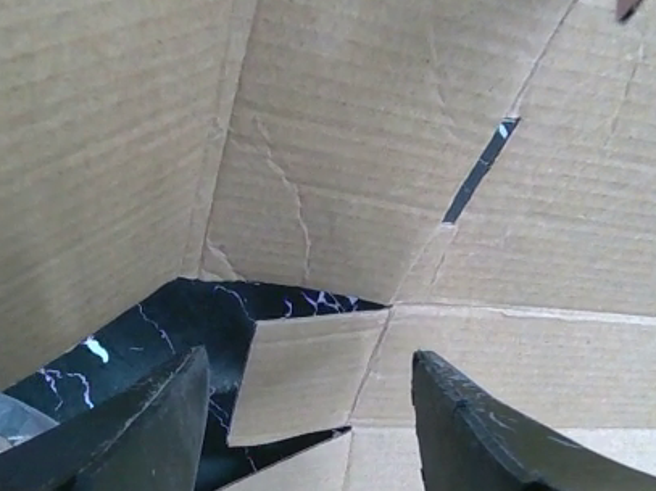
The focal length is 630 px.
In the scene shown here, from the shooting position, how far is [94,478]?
0.075 m

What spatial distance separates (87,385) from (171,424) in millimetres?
132

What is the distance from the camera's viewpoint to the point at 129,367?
237 mm

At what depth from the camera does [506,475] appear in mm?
79

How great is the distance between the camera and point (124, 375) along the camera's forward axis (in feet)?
0.774

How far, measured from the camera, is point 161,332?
0.803ft

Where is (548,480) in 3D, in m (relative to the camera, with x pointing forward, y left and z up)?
(0.073, -0.026, -0.028)

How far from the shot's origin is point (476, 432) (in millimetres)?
95

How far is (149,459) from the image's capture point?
0.329ft

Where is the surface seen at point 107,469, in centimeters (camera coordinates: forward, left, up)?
(8.0, 2.9, -2.9)

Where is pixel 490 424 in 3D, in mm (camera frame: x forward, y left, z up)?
(97, -25, -28)

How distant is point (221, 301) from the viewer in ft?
0.836

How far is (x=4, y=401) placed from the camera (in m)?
0.220
